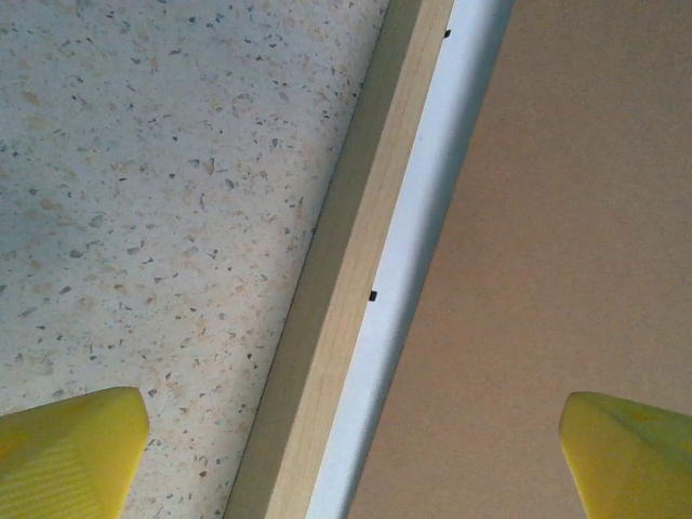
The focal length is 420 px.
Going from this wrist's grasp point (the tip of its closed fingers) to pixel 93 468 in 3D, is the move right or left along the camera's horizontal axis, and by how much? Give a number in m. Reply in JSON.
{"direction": "left", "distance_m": 0.047}

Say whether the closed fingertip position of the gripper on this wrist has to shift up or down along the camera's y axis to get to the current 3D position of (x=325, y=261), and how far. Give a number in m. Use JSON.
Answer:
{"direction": "up", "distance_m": 0.033}

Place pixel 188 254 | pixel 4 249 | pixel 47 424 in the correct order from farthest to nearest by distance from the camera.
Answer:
pixel 188 254 → pixel 4 249 → pixel 47 424

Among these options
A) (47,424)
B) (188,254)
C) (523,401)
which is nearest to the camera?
(47,424)

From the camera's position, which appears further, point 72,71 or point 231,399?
point 231,399

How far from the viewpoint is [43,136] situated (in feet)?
0.40

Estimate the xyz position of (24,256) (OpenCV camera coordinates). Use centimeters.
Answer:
(-9.3, -0.1, 12.0)

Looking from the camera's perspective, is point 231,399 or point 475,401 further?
point 475,401

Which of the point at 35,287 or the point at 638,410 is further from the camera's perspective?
the point at 35,287

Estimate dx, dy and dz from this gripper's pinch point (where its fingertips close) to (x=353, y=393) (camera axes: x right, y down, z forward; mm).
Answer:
(2, 29, 105)

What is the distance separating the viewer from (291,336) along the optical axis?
16.9 cm

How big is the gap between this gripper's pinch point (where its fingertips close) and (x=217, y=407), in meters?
0.08

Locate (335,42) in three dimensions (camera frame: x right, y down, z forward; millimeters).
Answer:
(-5, -95, 184)

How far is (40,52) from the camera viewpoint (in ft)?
0.40

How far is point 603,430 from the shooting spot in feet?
0.26

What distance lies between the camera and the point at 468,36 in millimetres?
235

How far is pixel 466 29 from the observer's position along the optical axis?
0.23 m

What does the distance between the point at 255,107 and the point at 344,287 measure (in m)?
0.08

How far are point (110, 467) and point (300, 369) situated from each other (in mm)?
85

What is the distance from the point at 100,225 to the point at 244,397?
82mm

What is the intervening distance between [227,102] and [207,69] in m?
0.01

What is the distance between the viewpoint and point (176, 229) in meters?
0.15

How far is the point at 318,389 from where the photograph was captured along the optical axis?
0.16 metres

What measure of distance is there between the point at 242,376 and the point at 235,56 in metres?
0.12

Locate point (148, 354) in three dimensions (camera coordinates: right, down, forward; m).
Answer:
(-0.067, 0.032, 0.142)

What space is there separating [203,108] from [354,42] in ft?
0.27

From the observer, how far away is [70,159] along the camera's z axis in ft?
0.41
